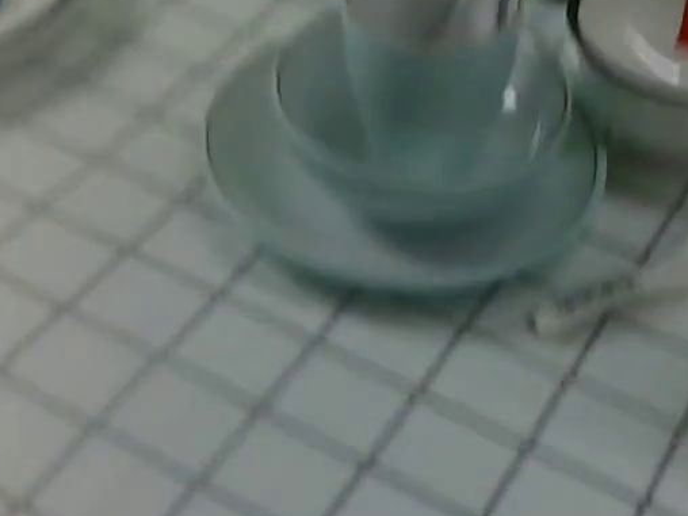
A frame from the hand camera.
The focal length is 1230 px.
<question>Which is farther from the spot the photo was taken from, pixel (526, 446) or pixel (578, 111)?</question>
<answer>pixel (578, 111)</answer>
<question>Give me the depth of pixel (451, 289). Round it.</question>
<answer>52 centimeters</answer>
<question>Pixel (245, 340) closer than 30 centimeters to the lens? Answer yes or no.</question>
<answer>no</answer>
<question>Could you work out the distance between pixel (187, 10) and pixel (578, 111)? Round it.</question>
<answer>22 centimeters</answer>
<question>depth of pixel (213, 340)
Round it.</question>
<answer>50 centimeters</answer>
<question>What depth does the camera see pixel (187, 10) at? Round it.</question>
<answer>67 centimeters</answer>
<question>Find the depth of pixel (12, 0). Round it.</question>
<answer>66 centimeters</answer>
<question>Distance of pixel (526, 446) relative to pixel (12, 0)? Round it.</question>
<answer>37 centimeters</answer>
